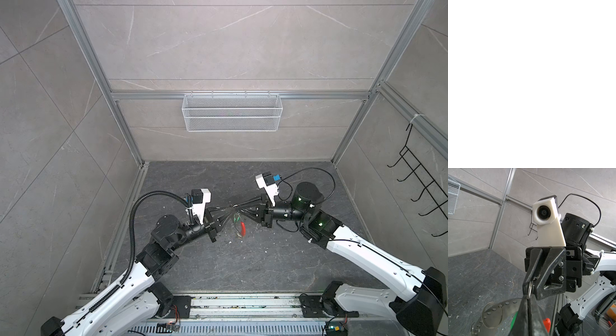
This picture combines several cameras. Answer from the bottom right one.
For this image, determine the depth of the surface at (x=602, y=227). (in m) Format: JSON -> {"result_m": 0.612}
If you measured straight from the surface at (x=602, y=227) to the surface at (x=467, y=329) with a ruler, what would you get? (in m) Format: JSON -> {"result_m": 0.841}
Say the depth of the surface at (x=467, y=329). (in m) Format: JSON -> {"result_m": 0.342}
Check which of the surface at (x=609, y=280) and the surface at (x=533, y=301) is farther from the camera. Format: JSON -> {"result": "surface at (x=609, y=280)"}
Is the surface at (x=500, y=260) out past 0.3 meters from the camera? Format: JSON -> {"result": true}
